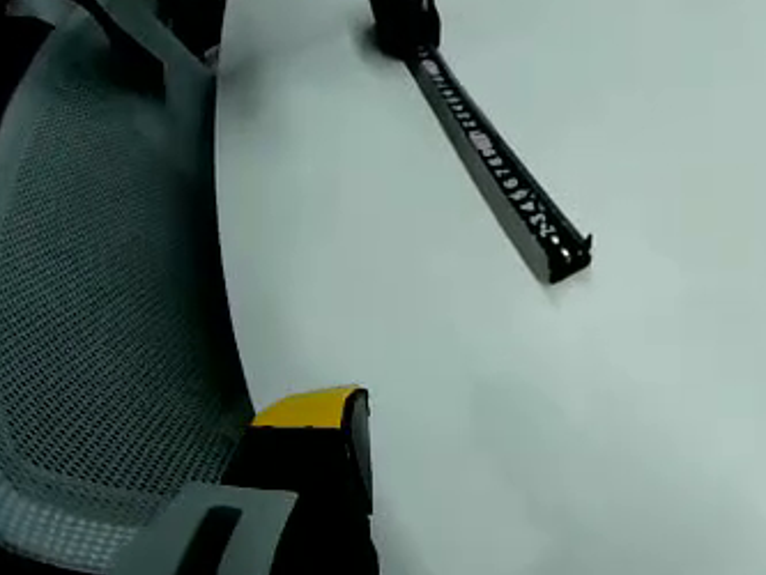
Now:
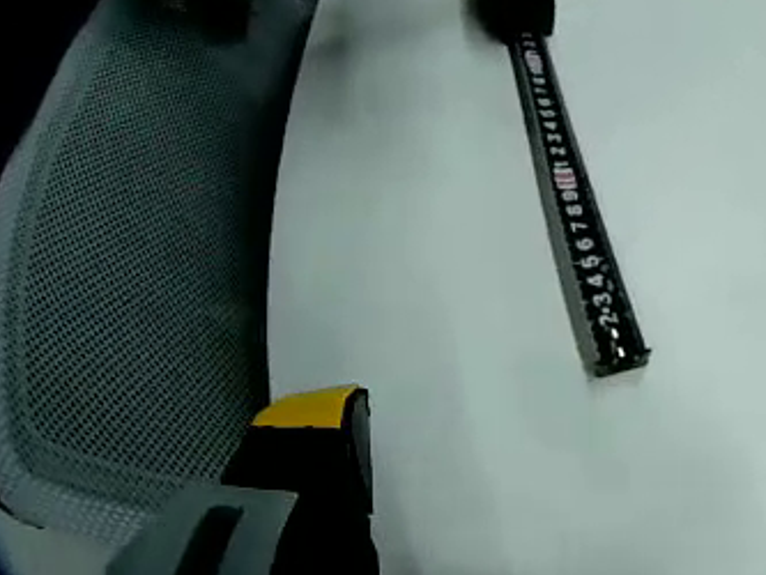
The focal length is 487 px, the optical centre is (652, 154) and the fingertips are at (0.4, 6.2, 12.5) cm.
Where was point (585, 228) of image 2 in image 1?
[514, 180]
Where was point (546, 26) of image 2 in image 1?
[435, 39]
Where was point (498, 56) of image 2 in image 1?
[397, 70]
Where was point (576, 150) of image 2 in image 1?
[486, 122]
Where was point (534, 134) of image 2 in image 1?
[447, 120]
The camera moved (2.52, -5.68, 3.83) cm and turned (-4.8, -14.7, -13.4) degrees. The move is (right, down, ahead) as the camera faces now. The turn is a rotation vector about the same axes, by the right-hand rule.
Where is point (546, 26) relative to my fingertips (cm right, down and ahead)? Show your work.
In image 1: (435, 39)
Lens distortion: too large to triangulate
Depth by eye ≈ 32.9 cm
Right of the camera ≈ -7.5 cm
Down from the camera ≈ -9.0 cm
From the fingertips = (right, down, depth) − fingertips = (-7.5, -9.0, 32.9) − (0.4, 6.2, 12.5) = (-7.9, -15.2, 20.4) cm
Would closing now pinch that exact spot? no
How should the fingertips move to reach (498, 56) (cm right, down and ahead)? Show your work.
In image 1: (397, 70)
Lens distortion: too large to triangulate
Depth by eye ≈ 32.2 cm
Right of the camera ≈ -10.7 cm
Down from the camera ≈ -6.8 cm
From the fingertips = (right, down, depth) − fingertips = (-10.7, -6.8, 32.2) − (0.4, 6.2, 12.5) = (-11.1, -13.0, 19.7) cm
Would closing now pinch that exact spot? no
